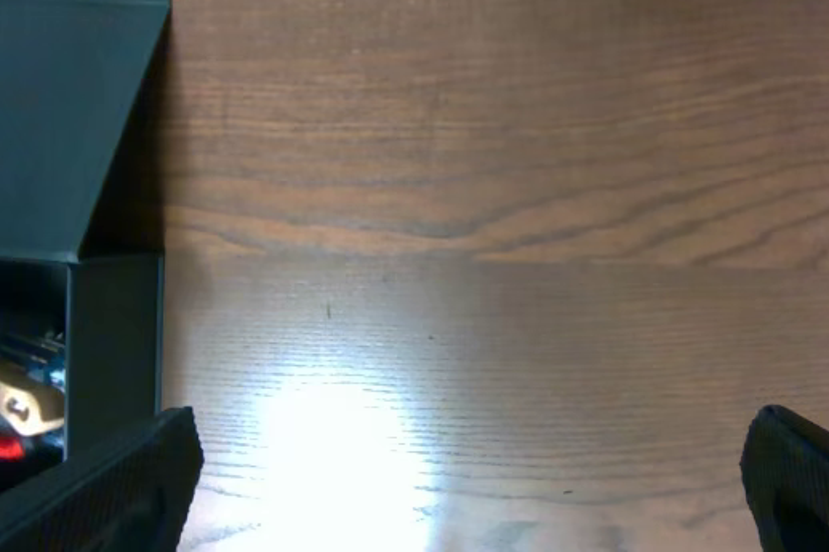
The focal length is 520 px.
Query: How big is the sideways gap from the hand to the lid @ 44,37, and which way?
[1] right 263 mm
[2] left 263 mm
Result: [2]
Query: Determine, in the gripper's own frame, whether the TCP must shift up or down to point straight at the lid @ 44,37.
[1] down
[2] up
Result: [2]
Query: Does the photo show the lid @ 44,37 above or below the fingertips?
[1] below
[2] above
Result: [2]
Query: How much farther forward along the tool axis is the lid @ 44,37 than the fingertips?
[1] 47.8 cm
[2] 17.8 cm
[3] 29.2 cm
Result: [3]
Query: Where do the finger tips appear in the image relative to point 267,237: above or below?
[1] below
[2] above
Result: [1]
